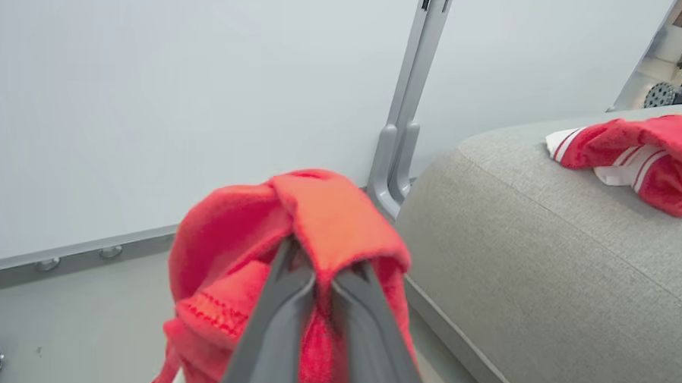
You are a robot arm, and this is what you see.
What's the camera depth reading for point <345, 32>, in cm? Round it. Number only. 64
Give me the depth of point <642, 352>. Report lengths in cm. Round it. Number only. 36
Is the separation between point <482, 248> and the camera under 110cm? Yep.
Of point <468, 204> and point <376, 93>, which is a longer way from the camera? point <376, 93>
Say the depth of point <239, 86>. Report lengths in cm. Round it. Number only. 58
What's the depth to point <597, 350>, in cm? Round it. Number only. 39
